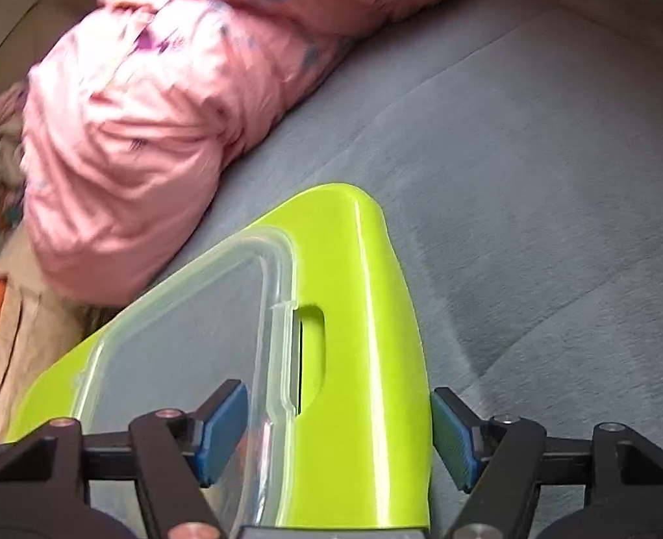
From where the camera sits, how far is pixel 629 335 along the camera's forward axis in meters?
0.221

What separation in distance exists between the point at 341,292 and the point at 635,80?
0.322 metres

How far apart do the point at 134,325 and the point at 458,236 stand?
238 mm

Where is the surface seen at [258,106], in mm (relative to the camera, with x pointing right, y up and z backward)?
(-108, 240, -677)

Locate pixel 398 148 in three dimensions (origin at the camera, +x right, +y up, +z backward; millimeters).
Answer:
(68, 124, -480)

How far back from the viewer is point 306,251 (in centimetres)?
21.5

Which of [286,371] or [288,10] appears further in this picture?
[288,10]

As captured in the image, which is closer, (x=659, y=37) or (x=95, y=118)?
(x=659, y=37)

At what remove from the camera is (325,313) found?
182 mm

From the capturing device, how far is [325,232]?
218 mm

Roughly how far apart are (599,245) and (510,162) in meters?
0.122

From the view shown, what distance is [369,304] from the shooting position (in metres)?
0.175

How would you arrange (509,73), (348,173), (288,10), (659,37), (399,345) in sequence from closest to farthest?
1. (399,345)
2. (659,37)
3. (509,73)
4. (348,173)
5. (288,10)

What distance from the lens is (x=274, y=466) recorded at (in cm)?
14.6

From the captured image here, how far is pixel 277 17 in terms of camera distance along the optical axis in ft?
2.104

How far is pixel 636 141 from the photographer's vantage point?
287 millimetres

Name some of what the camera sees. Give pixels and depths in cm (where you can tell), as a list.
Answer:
- clear lid [204, 338]
- pink quilt [217, 39]: 58.8 cm

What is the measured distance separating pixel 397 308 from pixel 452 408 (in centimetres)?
6.7
